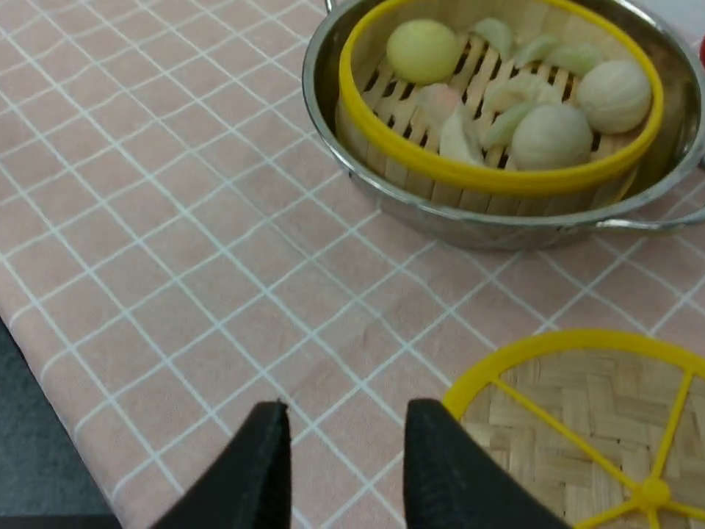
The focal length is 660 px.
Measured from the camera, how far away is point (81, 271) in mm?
438

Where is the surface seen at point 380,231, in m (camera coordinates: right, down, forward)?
(0.020, -0.023, 0.469)

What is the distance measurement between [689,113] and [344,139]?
0.231 metres

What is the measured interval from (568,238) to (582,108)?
0.091 metres

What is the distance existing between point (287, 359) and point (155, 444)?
0.296ft

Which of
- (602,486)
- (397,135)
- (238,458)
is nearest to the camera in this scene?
(238,458)

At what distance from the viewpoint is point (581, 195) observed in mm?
416

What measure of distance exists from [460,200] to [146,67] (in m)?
0.312

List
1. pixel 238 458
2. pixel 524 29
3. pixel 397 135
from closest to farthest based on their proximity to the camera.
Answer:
1. pixel 238 458
2. pixel 397 135
3. pixel 524 29

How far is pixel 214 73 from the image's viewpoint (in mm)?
566

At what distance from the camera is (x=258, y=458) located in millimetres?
92

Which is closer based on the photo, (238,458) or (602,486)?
(238,458)

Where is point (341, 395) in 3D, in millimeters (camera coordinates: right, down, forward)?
(-6, 78, 392)

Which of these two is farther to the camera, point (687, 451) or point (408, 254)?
point (408, 254)

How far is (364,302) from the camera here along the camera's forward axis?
43.3cm

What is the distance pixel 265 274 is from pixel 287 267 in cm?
1.6

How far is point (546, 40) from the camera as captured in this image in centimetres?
50.6

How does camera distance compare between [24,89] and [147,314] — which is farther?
[24,89]

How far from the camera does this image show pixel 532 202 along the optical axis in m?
0.412

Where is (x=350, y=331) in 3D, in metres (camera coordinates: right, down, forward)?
(-0.001, 0.042, 0.419)

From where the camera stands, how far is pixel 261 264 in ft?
1.465

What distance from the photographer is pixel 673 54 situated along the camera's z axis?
488 mm

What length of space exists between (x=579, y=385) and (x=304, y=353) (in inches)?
6.34
